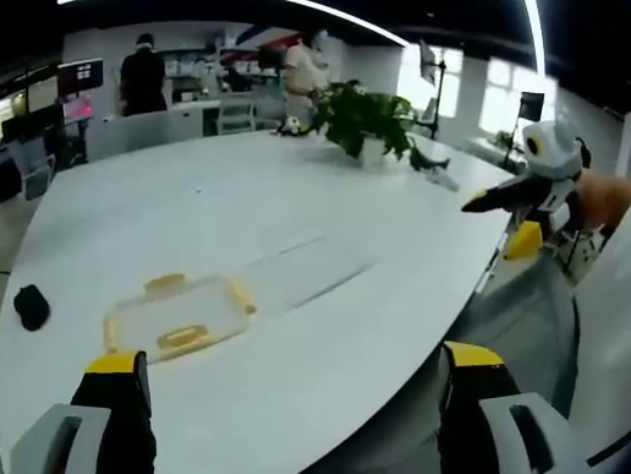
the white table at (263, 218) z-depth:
20 inches
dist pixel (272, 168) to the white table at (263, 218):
12 inches
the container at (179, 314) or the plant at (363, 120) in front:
the container
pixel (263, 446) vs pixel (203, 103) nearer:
pixel (263, 446)
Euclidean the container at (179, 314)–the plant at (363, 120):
29 inches
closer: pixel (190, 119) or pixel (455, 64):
pixel (190, 119)
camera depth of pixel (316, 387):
10 inches
